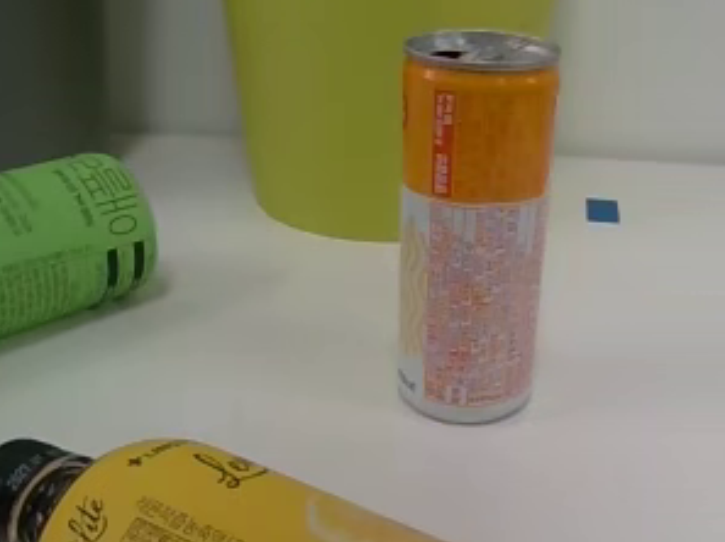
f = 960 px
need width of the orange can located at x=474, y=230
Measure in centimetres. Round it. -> 5 centimetres
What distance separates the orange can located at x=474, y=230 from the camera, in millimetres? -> 318 millimetres
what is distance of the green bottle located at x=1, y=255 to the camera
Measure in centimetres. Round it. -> 37 centimetres
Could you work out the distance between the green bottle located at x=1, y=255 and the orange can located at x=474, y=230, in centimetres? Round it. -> 19 centimetres
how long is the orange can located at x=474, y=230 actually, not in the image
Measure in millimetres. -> 138 millimetres
